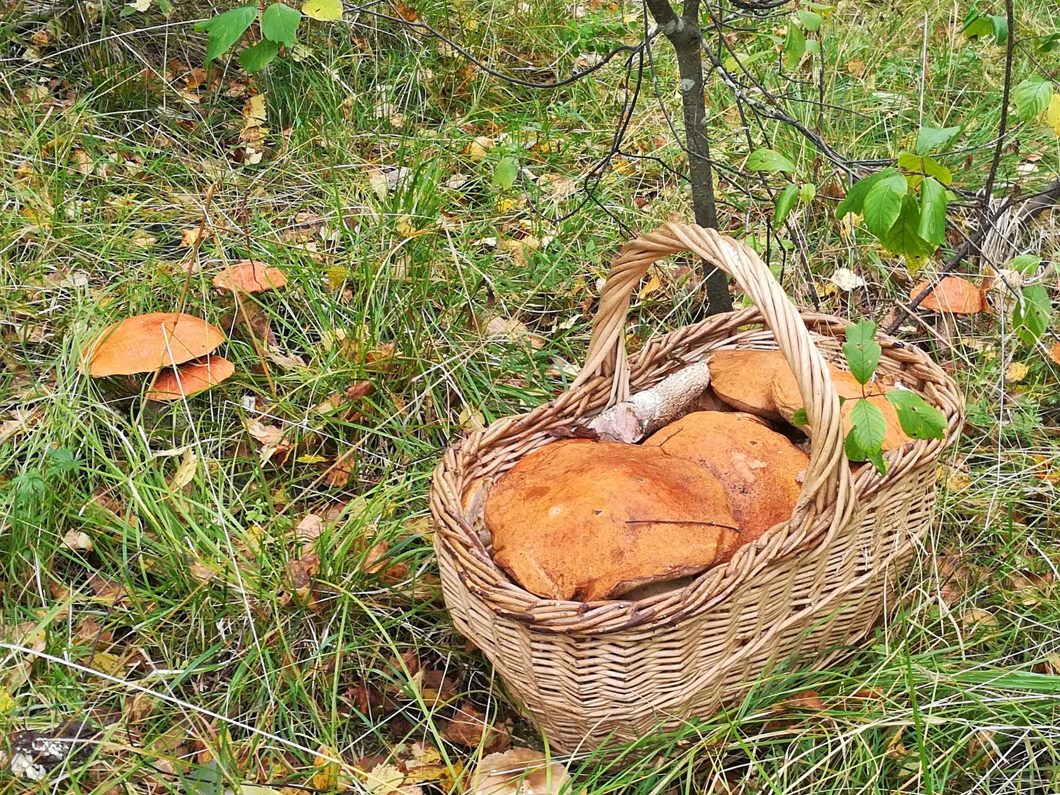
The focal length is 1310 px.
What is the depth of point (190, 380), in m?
1.250
